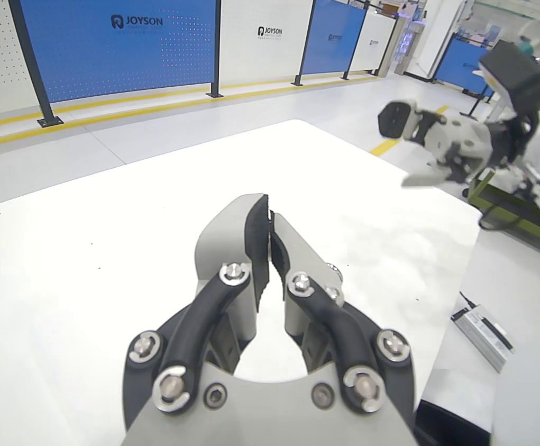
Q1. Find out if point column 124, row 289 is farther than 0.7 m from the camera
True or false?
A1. False

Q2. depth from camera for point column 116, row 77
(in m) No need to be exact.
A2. Roughly 1.86 m

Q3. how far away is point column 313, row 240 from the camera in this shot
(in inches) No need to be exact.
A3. Roughly 17 in

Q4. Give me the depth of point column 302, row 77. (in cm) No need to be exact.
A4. Roughly 369 cm

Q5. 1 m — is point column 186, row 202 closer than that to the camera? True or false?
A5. True

